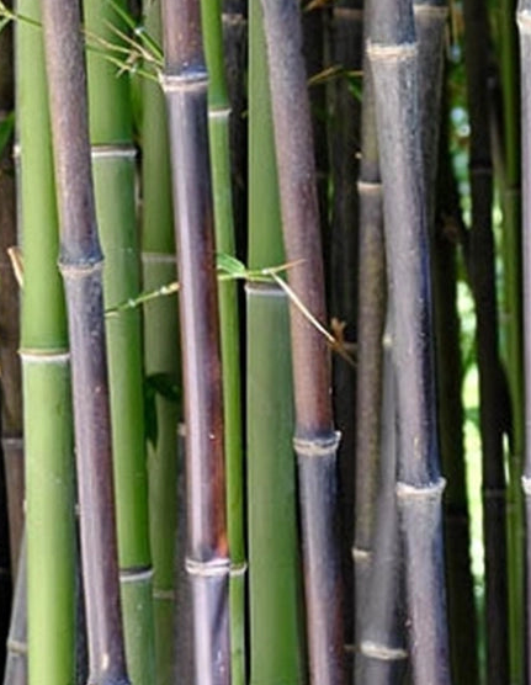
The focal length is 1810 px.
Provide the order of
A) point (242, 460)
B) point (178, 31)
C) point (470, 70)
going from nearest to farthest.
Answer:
point (178, 31)
point (242, 460)
point (470, 70)

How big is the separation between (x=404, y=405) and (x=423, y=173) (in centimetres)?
12

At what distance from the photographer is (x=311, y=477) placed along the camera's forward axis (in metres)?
0.89

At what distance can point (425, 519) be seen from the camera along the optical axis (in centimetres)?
89

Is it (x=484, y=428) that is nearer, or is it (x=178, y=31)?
(x=178, y=31)

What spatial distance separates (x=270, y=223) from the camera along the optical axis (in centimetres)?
90

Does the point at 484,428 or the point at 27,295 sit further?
the point at 484,428

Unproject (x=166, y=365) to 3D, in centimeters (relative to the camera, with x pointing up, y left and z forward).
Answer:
(-1, 6, 103)

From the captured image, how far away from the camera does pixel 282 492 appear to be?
935mm

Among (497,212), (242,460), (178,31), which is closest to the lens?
(178,31)

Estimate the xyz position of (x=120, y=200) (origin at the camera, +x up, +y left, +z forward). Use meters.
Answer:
(0.07, 0.07, 0.88)

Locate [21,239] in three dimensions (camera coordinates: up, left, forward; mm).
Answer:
(50, 118, 874)

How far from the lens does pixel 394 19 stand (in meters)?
0.82

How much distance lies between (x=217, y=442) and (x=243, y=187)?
10.4 inches

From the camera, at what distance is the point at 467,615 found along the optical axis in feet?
4.60

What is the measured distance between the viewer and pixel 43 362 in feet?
2.77

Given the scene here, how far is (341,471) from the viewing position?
3.84ft

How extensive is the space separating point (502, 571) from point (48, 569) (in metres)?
0.59

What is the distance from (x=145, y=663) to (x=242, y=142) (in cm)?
31

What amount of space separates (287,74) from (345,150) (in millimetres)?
317

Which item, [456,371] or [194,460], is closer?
[194,460]

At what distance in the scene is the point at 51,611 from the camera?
850 millimetres

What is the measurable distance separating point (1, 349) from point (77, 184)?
329mm
